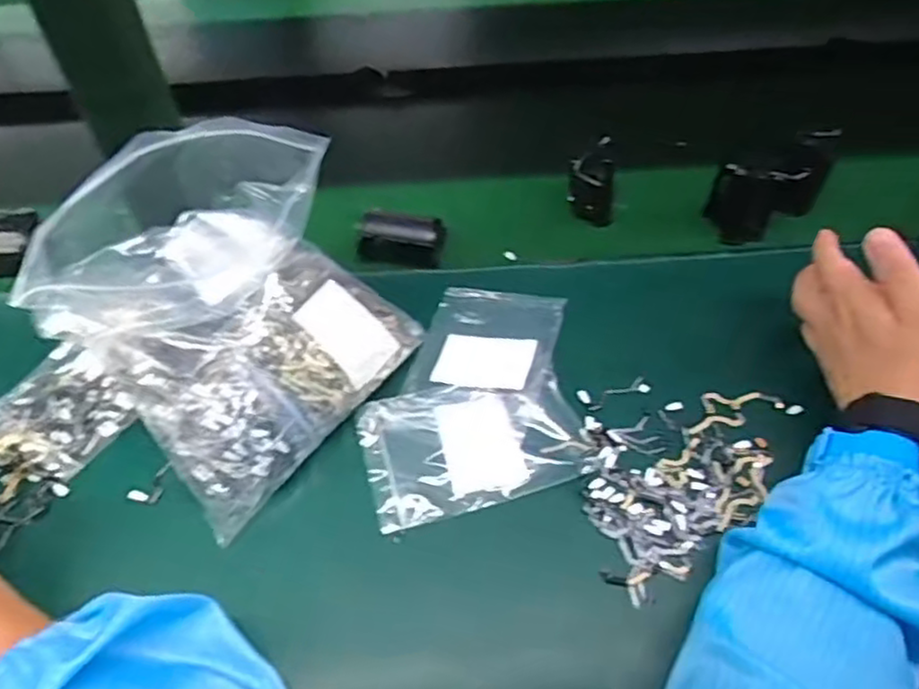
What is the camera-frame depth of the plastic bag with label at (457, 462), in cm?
48.0
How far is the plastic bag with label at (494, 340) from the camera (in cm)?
53.1
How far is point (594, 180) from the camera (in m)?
0.606
